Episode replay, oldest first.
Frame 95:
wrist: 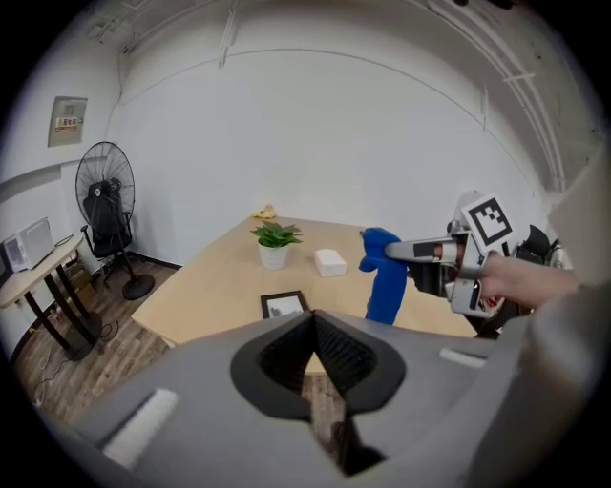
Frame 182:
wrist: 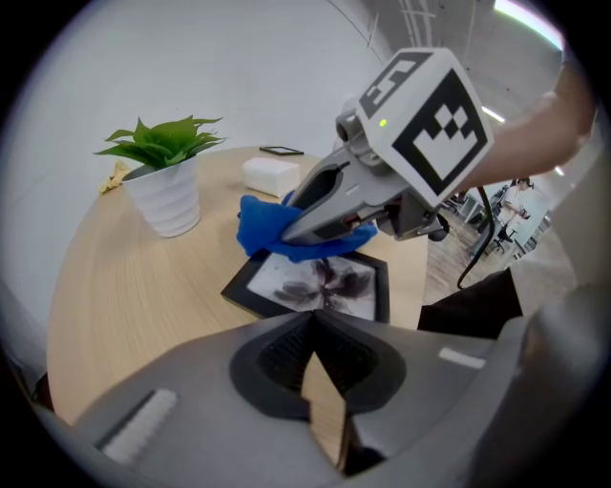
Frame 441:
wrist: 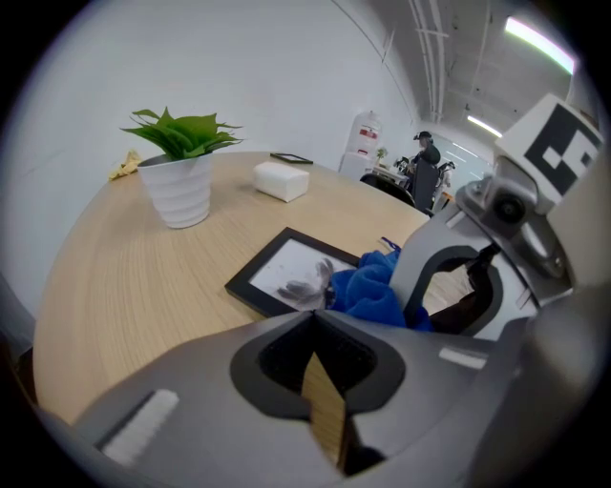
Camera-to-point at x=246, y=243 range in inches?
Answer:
7.0 inches
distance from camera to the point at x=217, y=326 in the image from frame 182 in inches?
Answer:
4.0 inches
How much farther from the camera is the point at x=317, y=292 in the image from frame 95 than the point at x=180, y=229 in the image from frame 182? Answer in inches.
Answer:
9.5 inches
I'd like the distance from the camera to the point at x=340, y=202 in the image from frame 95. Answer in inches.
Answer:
42.1 inches
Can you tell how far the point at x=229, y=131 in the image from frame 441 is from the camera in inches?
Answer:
24.4 inches
